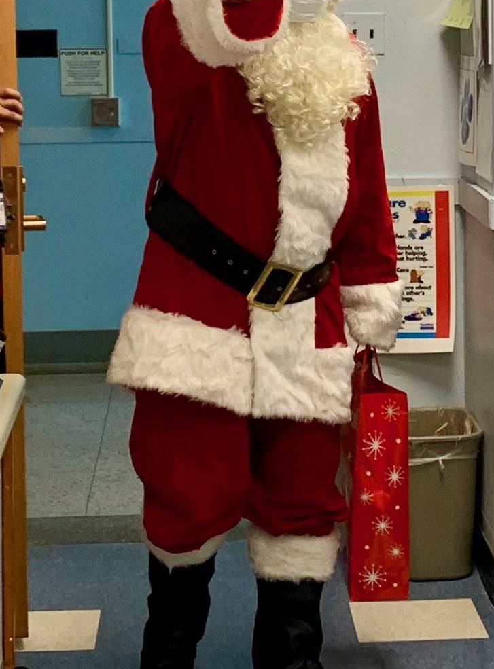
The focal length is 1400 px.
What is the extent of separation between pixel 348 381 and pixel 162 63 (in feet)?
2.13

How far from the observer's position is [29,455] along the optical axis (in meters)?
4.18

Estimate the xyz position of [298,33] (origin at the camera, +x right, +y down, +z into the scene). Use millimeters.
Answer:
(89, -518, 2382)

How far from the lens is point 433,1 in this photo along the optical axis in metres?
3.30

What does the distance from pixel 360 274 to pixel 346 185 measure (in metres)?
0.23

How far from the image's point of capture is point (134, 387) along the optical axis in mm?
2402

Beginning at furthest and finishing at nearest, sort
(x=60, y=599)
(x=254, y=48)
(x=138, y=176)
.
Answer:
(x=138, y=176)
(x=60, y=599)
(x=254, y=48)

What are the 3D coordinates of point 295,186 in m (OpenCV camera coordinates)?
(0.08, -0.25, 2.35)

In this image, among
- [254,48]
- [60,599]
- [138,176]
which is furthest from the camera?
[138,176]

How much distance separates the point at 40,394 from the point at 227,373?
2592 millimetres

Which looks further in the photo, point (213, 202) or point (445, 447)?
point (445, 447)

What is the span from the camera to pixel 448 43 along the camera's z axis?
3.32m

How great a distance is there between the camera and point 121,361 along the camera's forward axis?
96.7 inches

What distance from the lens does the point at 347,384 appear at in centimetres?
248

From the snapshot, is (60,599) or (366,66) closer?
(366,66)

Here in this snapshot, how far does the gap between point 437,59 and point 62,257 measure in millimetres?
2097

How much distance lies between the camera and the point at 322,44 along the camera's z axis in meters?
2.38

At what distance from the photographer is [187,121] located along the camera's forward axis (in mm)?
2396

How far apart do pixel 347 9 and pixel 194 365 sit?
1.27 meters

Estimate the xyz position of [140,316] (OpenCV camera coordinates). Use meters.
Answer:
(-0.19, -0.03, 2.45)

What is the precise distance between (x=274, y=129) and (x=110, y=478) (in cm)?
184

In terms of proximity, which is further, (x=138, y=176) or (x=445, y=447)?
(x=138, y=176)

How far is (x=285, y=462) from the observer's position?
2520 mm
